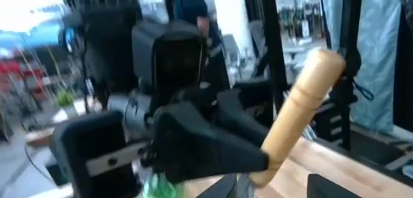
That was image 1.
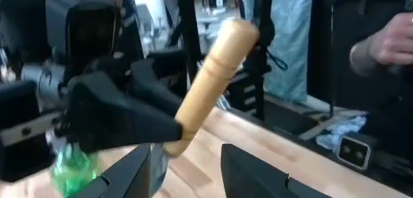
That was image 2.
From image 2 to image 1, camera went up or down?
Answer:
up
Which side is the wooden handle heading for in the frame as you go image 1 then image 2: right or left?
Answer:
left
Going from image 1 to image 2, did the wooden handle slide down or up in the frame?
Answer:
up
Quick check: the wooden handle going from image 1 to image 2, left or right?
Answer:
left
